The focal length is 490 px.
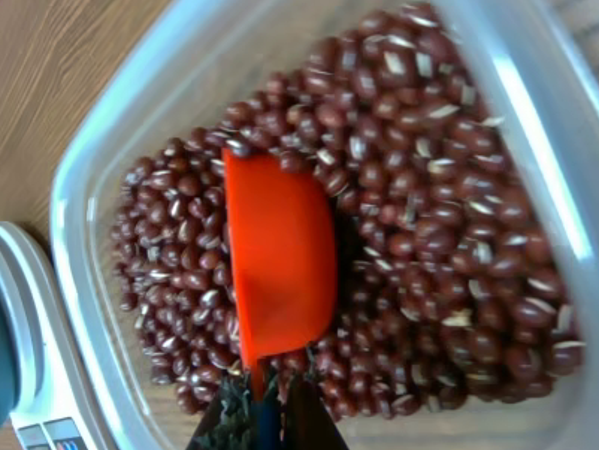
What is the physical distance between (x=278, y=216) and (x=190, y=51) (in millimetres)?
43

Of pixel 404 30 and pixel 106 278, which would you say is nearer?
pixel 404 30

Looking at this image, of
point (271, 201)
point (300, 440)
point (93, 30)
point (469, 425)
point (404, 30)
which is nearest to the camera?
point (300, 440)

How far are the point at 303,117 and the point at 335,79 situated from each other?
1.2 centimetres

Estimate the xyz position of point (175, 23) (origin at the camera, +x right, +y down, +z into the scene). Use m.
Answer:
(-0.026, -0.043, 0.102)

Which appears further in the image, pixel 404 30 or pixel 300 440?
pixel 404 30

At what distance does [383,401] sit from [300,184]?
0.058 meters

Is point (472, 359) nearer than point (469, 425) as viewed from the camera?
Yes

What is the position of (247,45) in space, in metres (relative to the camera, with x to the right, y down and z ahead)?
(-0.012, -0.040, 0.107)

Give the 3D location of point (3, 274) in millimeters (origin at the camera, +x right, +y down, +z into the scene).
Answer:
(-201, 34, 322)

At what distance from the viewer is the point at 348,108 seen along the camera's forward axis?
0.115 meters

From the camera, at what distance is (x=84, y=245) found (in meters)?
0.160

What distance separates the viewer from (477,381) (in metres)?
0.104

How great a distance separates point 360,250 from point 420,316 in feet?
0.073

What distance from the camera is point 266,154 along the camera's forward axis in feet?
0.418

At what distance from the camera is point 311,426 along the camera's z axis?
0.071 meters

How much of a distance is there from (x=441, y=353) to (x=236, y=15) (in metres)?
0.085

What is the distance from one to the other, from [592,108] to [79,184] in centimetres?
14.2

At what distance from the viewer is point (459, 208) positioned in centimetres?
10.5

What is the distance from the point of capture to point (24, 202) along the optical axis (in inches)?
14.51

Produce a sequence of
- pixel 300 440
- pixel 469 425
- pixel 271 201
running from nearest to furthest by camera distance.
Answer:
1. pixel 300 440
2. pixel 271 201
3. pixel 469 425

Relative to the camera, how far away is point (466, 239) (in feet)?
0.339

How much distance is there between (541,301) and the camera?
9.3cm
